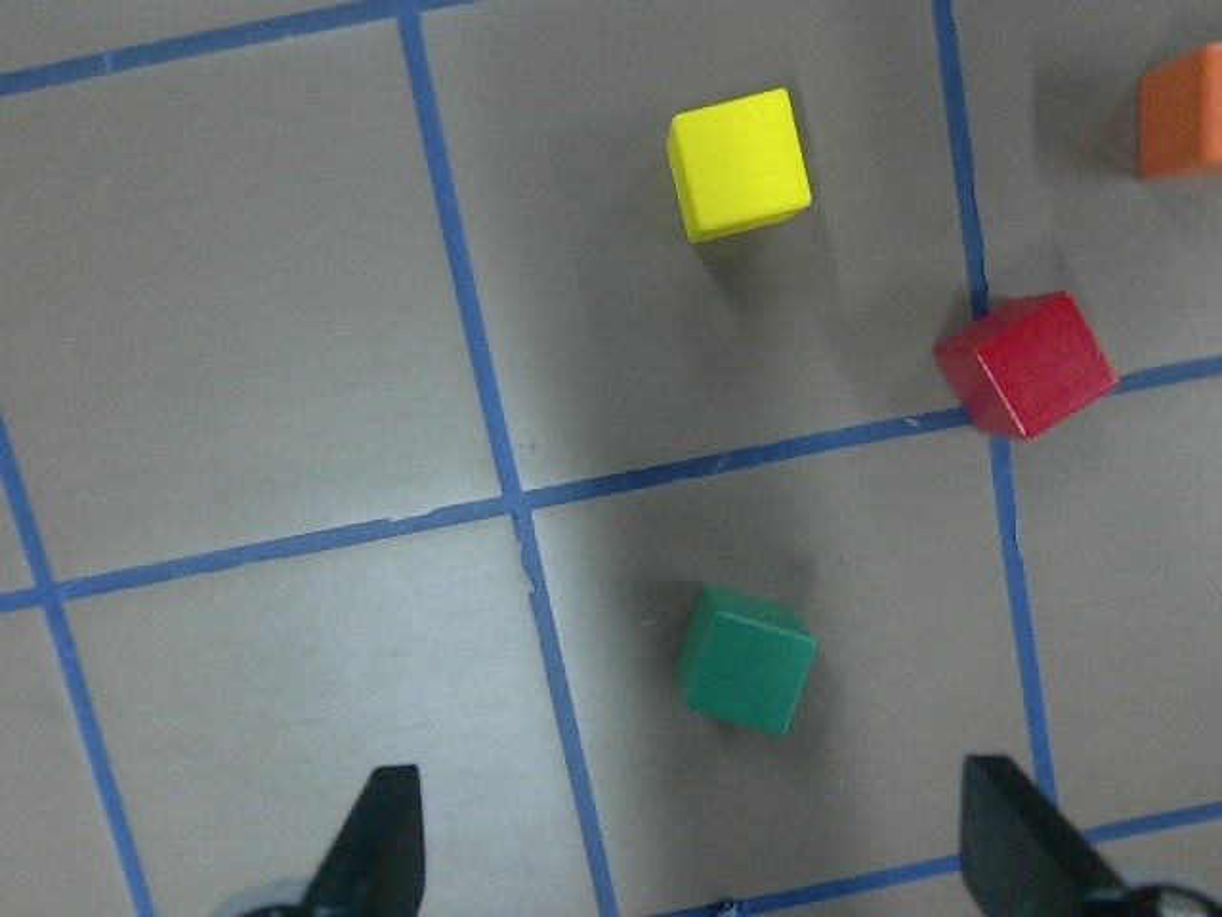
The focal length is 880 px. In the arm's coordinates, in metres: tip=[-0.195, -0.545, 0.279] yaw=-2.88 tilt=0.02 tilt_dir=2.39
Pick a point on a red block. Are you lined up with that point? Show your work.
Red block: at (1028, 363)
Where the gripper would land: (634, 505)
Gap right in the picture ≈ 0.170 m
Gap up in the picture ≈ 0.069 m
Picture right, in the arm's axes = (cos(yaw), sin(yaw)) = (cos(-2.88), sin(-2.88)) = (-0.966, -0.259)
Picture up, in the arm's axes = (-sin(yaw), cos(yaw)) = (0.259, -0.966)
Move = gap right * picture right + gap up * picture up = 0.170 * (-0.966, -0.259) + 0.069 * (0.259, -0.966) = (-0.146, -0.111) m
New position = tip + move = (-0.195, -0.545) + (-0.146, -0.111) = (-0.341, -0.656) m
Distance to move = sqrt((-0.146)^2 + (-0.111)^2) = 0.183 m
Lined up (within 0.02 m)? 0.183 >= 0.02, so no
